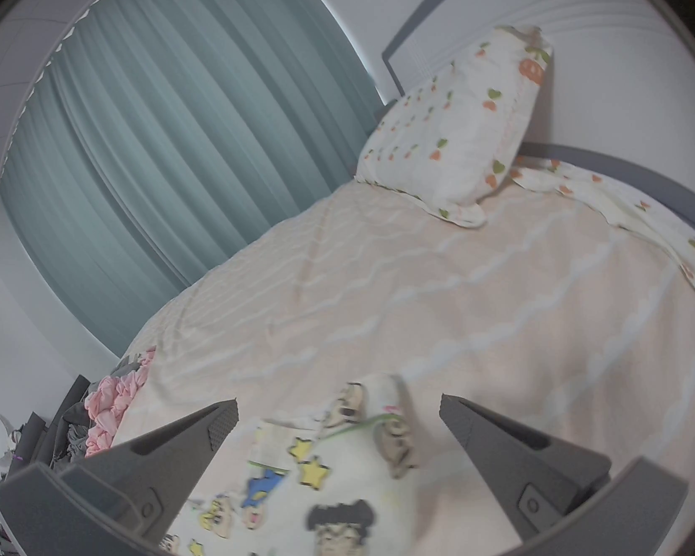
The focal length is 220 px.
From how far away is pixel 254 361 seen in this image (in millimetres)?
261

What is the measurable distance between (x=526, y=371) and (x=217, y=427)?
7.48 inches

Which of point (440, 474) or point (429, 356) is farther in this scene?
point (429, 356)

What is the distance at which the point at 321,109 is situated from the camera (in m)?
1.044

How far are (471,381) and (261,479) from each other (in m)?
0.178

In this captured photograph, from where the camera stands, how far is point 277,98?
938mm

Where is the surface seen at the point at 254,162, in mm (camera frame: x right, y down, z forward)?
(-503, -644, 1064)

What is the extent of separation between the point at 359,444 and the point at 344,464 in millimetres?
16

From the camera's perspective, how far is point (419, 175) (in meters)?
0.369

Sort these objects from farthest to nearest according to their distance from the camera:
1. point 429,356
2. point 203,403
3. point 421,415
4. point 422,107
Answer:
1. point 422,107
2. point 203,403
3. point 429,356
4. point 421,415

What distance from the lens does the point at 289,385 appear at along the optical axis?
207 mm

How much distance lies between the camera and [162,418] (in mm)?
245

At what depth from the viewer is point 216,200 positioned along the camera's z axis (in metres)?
1.114

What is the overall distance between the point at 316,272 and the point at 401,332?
0.220 m

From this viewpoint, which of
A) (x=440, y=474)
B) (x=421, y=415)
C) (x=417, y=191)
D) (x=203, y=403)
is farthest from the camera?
(x=417, y=191)

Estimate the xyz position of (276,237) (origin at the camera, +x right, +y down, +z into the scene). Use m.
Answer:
(-0.268, -0.158, 0.802)

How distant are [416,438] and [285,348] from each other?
186mm

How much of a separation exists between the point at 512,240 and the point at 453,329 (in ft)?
0.494

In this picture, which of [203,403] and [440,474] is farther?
[203,403]

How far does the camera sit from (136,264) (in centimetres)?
116.7

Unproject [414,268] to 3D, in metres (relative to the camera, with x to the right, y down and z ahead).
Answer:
(0.083, -0.012, 0.264)

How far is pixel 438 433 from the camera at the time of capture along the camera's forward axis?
0.382 ft

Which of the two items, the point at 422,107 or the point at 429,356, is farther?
the point at 422,107
